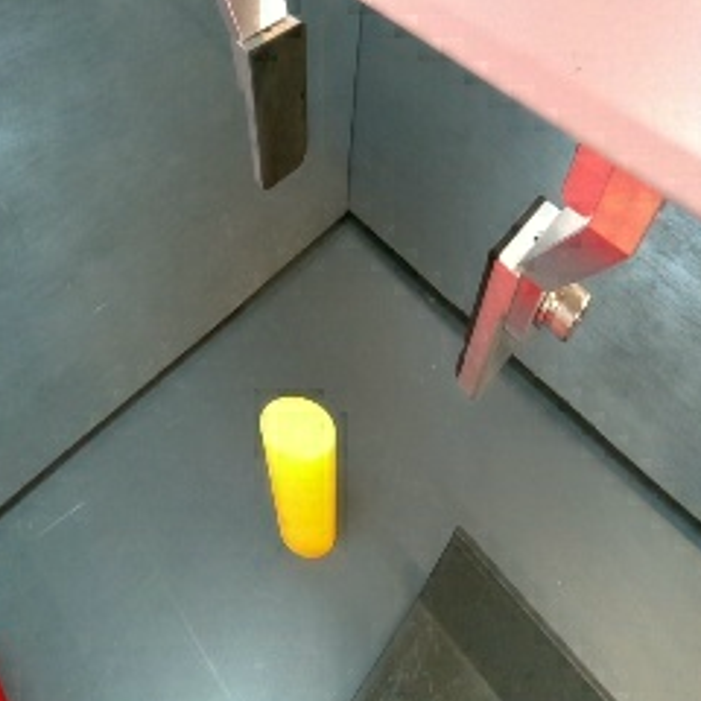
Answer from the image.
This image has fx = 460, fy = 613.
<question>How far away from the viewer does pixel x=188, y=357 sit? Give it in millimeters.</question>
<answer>The depth is 342 mm.</answer>
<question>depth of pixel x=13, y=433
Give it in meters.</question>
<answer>About 0.280 m.</answer>
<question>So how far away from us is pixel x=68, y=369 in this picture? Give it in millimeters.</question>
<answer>Its depth is about 296 mm.</answer>
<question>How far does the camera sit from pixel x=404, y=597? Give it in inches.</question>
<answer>About 10.6 in from the camera.</answer>
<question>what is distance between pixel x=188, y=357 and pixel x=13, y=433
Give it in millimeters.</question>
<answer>It comes to 115 mm.</answer>
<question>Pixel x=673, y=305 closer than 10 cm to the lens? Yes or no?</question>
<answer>No</answer>
